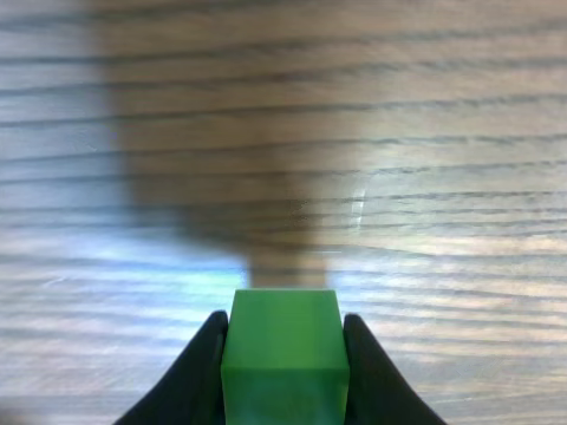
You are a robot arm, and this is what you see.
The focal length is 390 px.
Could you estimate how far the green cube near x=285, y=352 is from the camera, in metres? 0.076 m
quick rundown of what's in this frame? A green block sits between two black gripper fingers at the bottom of the frame. Behind it is a brown wood-grain surface with dark grain lines, a broad shadow and some bright glare.
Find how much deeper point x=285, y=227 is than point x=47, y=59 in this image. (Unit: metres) 0.023 m
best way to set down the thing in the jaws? Lower it flat, then open slowly.
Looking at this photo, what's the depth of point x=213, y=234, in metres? 0.113 m
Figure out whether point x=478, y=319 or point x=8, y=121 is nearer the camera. Point x=8, y=121
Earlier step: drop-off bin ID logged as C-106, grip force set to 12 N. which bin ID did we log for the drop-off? The drop-off bin ID is C-106.
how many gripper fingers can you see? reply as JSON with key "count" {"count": 2}
